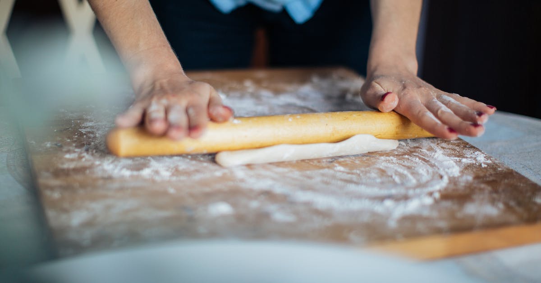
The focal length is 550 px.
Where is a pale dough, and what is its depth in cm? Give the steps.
Position in the image: (305, 150)
Edges: (216, 160), (397, 142)
Size in pixels = √((397 − 216)² + (160 − 142)²) = 182 px
True size ≈ 23.3 cm
Depth = focal length × true size / size in pixels = 550 × 23.3 / 182 = 70.4 cm
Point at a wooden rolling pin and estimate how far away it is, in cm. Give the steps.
Position in the image: (267, 132)
Edges: (107, 143), (429, 132)
Size in pixels = √((429 − 107)² + (143 − 132)²) = 322 px
True size ≈ 41.7 cm
Depth = focal length × true size / size in pixels = 550 × 41.7 / 322 = 71.2 cm
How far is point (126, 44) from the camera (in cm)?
81.7
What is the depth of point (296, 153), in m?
0.693
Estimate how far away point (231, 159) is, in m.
0.671
